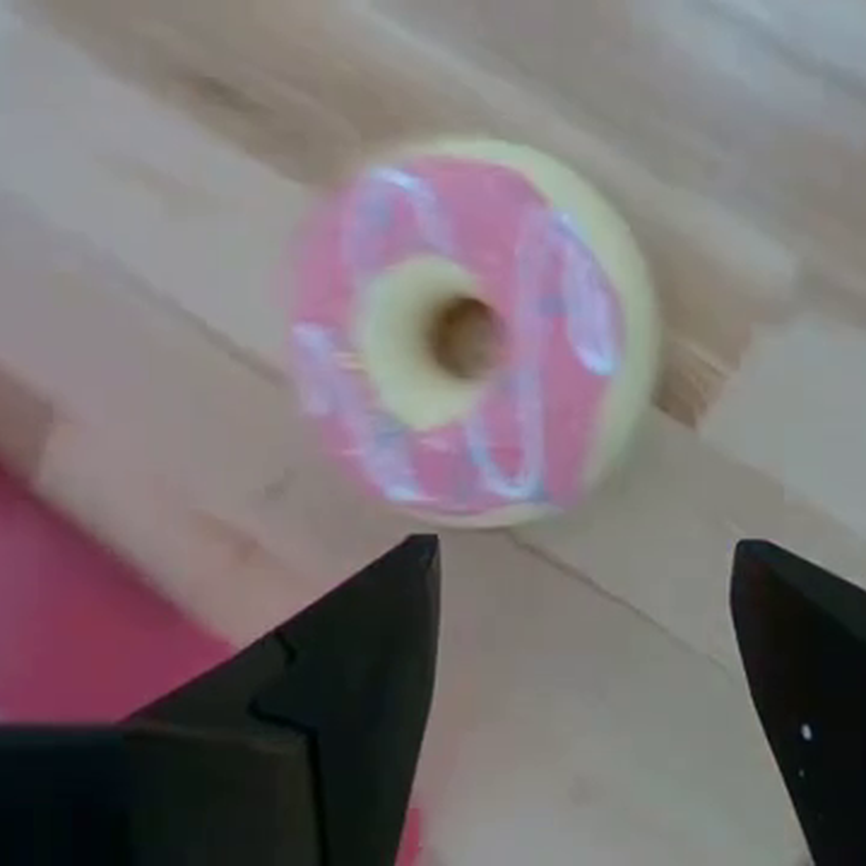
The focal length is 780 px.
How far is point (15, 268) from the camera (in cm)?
21.2
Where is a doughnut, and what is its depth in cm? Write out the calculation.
Position in the image: (475, 311)
Opposite edges: (475, 140), (475, 525)
Apparent span = 525 − 140 = 385 px
True span ≈ 7.8 cm
Distance from the camera = focal length × true span ÷ apparent span = 780 × 7.8 ÷ 385 = 15.8 cm
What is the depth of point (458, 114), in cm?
17.9
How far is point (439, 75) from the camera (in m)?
0.178
